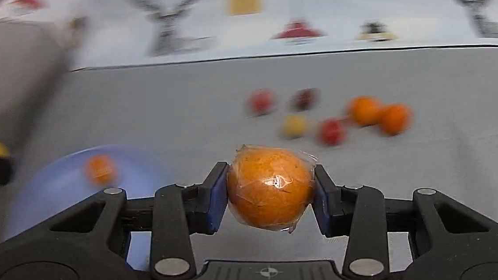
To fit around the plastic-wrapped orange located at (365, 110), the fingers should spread 42 mm.
